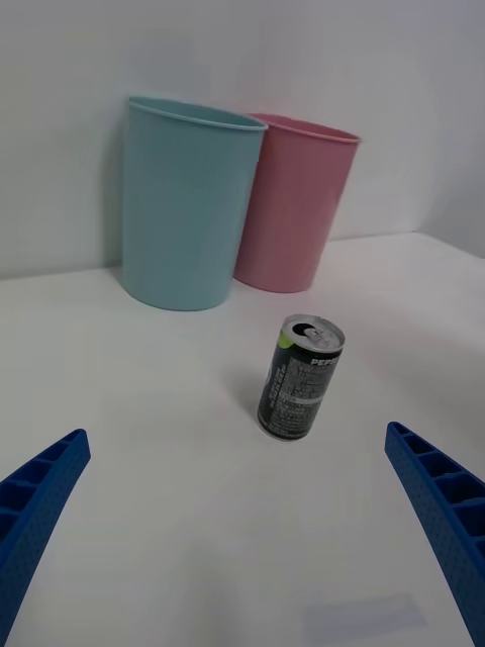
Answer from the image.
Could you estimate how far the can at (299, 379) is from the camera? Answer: Close to 0.318 meters.
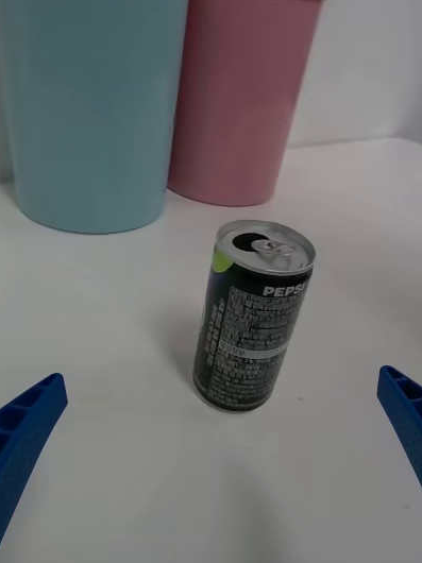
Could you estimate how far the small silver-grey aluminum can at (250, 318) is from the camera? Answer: Close to 0.210 meters.
